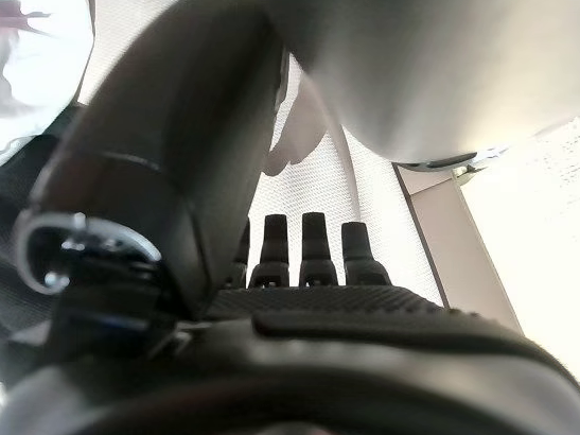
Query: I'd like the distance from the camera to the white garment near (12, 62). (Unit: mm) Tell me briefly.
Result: In this image, the depth of the white garment near (12, 62) is roughly 266mm.
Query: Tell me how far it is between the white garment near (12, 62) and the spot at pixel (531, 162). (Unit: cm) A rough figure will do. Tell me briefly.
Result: The estimated distance from the spot at pixel (531, 162) to the white garment near (12, 62) is 69cm.
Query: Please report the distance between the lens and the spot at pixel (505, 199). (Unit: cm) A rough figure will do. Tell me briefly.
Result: Measured from the camera, the spot at pixel (505, 199) is 56cm away.
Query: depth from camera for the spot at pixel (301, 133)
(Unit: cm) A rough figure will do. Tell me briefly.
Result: The distance from the camera to the spot at pixel (301, 133) is 32cm.
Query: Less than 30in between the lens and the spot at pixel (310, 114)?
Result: Yes.
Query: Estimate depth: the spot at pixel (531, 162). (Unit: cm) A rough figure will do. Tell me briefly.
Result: The camera is separated from the spot at pixel (531, 162) by 54cm.
